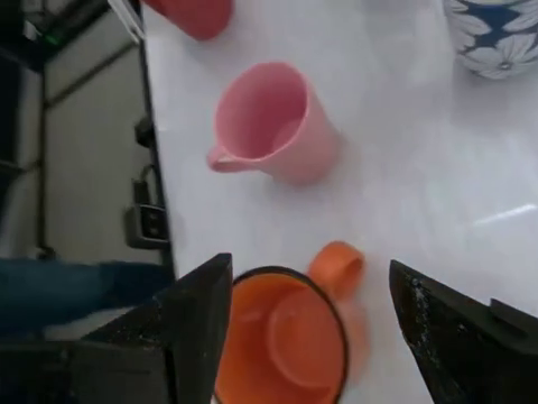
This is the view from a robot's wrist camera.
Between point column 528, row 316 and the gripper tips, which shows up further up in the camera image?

the gripper tips

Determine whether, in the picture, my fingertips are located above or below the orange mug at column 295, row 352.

above

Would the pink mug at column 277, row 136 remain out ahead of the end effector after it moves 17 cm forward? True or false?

true

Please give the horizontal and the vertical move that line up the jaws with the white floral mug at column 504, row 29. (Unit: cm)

13.9 cm right; 7.9 cm up

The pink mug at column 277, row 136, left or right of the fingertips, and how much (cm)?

0.4 cm left

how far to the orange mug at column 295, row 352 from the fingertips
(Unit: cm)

approx. 24.3 cm

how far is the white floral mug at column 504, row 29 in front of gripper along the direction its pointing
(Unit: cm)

approx. 15.9 cm

